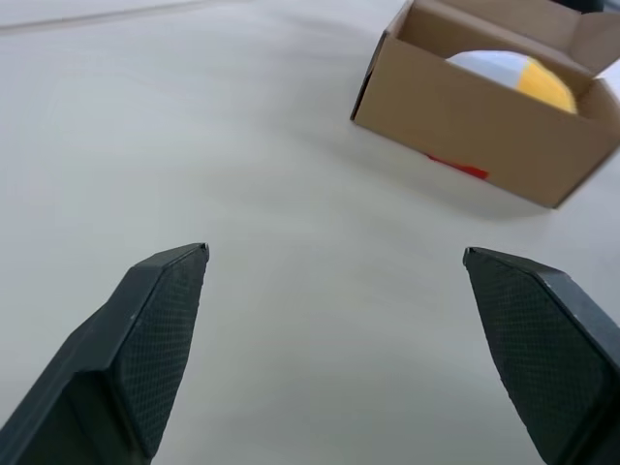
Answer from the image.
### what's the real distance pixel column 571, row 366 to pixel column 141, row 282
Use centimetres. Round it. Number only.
8

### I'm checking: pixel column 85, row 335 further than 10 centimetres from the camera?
No

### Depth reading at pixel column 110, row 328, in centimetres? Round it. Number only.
6

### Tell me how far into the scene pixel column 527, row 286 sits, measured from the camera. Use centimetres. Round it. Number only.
8

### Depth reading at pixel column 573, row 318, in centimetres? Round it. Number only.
6

